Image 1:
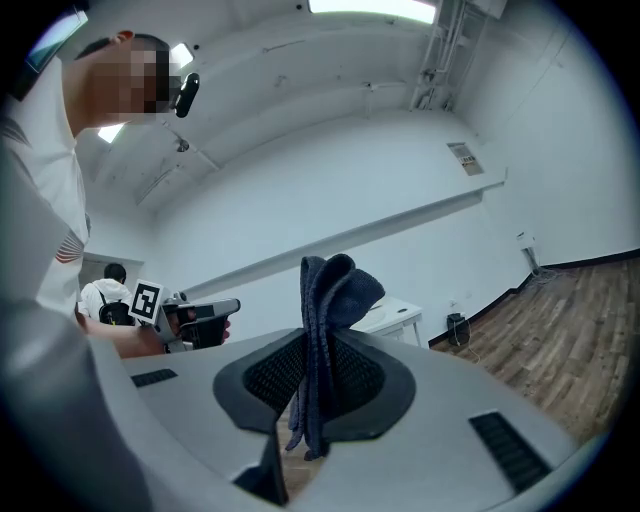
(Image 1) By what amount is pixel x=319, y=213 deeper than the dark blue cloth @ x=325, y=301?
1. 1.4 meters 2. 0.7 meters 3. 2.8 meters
1
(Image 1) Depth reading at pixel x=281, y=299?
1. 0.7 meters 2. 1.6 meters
2
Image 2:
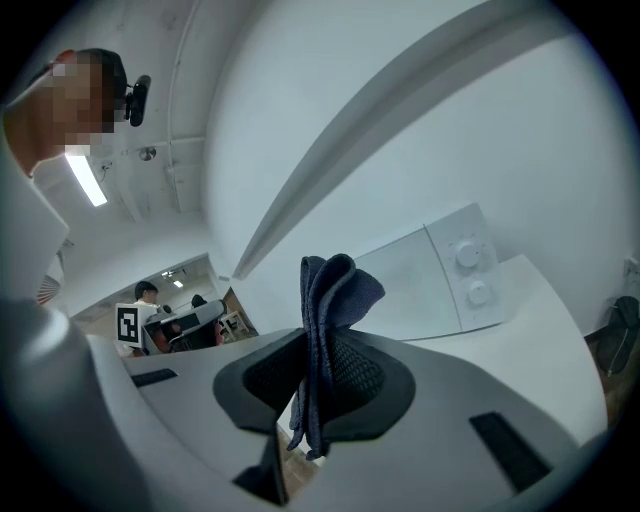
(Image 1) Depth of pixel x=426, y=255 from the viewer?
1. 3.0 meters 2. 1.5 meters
2
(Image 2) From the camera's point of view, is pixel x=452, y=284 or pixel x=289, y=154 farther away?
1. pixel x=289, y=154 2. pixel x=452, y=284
1
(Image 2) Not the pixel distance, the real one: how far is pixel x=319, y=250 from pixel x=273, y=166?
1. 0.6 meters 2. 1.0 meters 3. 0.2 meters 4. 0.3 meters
1
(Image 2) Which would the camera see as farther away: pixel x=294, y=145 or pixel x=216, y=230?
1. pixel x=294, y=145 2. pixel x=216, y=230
2
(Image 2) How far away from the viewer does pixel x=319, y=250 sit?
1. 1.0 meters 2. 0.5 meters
1
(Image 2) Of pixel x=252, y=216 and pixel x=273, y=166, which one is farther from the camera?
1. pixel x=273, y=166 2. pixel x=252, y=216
2
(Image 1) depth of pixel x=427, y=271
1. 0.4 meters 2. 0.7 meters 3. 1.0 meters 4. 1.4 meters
4
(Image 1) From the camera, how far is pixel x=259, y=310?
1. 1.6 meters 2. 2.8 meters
1
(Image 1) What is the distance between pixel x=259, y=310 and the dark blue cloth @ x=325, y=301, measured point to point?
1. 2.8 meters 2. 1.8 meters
2
